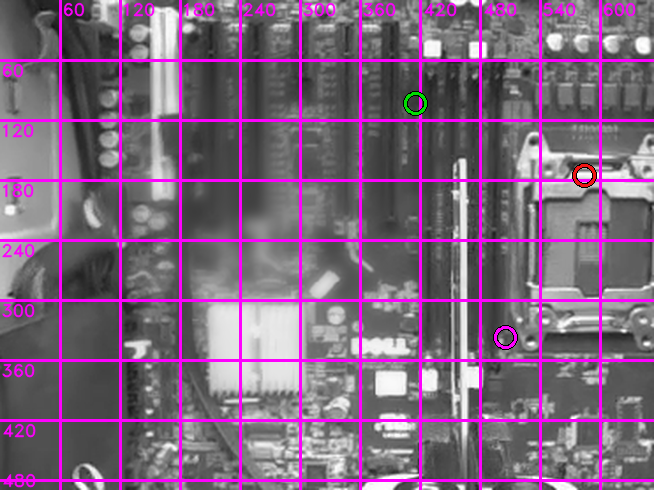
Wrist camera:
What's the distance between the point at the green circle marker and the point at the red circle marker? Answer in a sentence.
From the point at the green circle marker to the point at the red circle marker it is 3.4 inches.
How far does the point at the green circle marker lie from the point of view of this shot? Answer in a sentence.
The point at the green circle marker is at a depth of 12.7 inches.
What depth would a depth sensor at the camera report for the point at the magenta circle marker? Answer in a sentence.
From the viewpoint of this photo, the point at the magenta circle marker is 13.0 inches away.
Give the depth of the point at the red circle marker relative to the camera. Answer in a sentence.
Seen from the camera, the point at the red circle marker lies at a depth of 12.3 inches.
